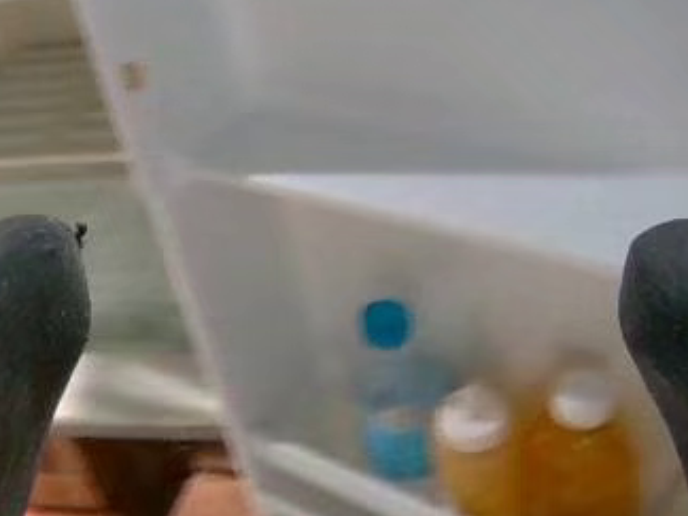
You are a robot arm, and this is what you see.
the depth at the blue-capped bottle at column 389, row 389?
533 mm, roughly.
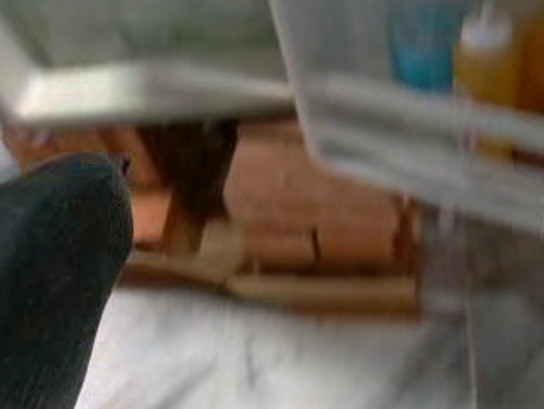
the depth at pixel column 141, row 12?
855 mm, roughly.
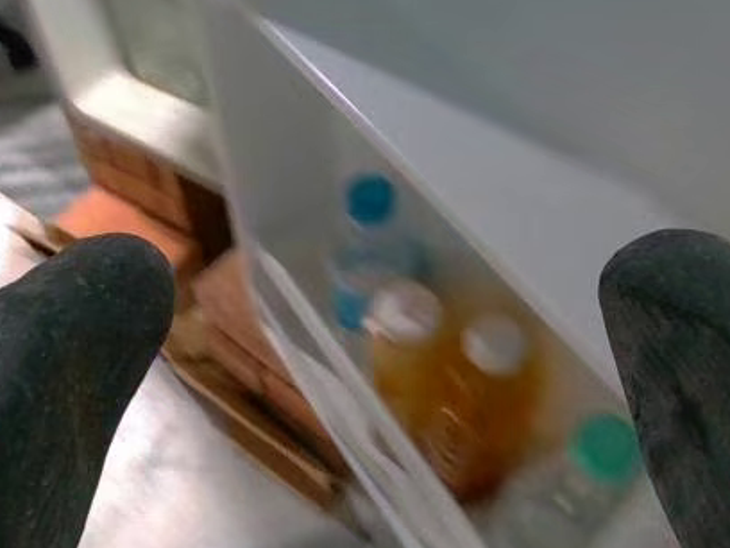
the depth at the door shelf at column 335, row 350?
499 mm, roughly.
